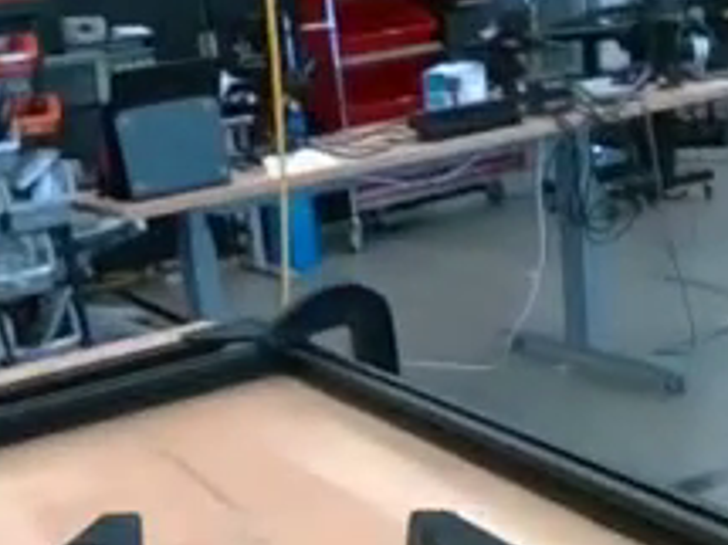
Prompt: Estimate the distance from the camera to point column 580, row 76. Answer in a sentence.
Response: Along the camera's viewing axis, point column 580, row 76 is 3.14 m out.

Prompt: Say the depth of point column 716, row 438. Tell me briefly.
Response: The depth at point column 716, row 438 is 2.70 m.

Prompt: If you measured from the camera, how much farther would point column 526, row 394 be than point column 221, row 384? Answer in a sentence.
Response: The depth gap between point column 221, row 384 and the farther point column 526, row 394 is 2.39 m.

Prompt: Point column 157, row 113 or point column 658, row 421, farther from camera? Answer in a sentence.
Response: Checking point column 157, row 113 against point column 658, row 421, the farther from the camera turns out to be point column 658, row 421.

